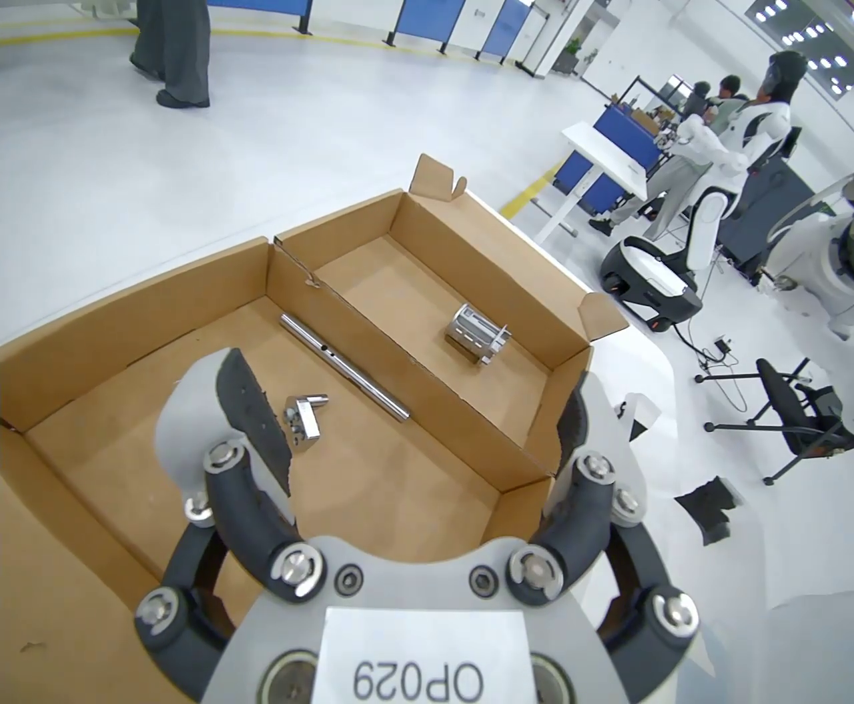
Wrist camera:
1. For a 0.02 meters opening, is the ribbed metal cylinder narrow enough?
No.
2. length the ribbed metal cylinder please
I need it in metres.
The maximum extent of the ribbed metal cylinder is roughly 0.064 meters.
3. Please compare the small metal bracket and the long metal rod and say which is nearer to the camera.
Measured from the camera, the closer of the small metal bracket and the long metal rod is the small metal bracket.
